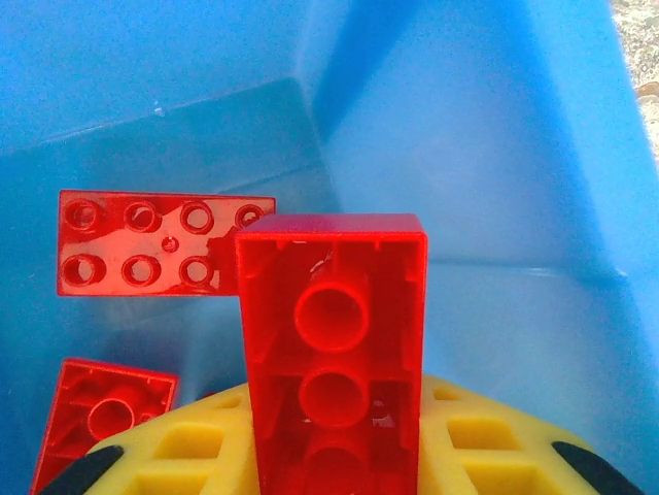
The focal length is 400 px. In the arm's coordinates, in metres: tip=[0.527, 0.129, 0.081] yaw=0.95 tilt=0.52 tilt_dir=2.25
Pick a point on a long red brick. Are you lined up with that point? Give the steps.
Long red brick: at (154, 244)
Going straight down, the gripper lands at: (335, 400)
Error right in the image ≈ -0.049 m
Error up in the image ≈ 0.040 m
Image right, in the arm's axes = (cos(yaw), sin(yaw)) = (cos(0.95), sin(0.95)) = (0.582, 0.813)
Image up, in the arm's axes = (-sin(yaw), cos(yaw)) = (-0.813, 0.582)
Move = error right * image right + error up * image up = -0.049 * (0.582, 0.813) + 0.040 * (-0.813, 0.582) = (-0.061, -0.017) m
Target = tip + move = (0.527, 0.129) + (-0.061, -0.017) = (0.466, 0.112) m
Length of the move = sqrt((-0.061)^2 + (-0.017)^2) = 0.063 m
Lined up (within 0.02 m)? 0.063 >= 0.02, so no
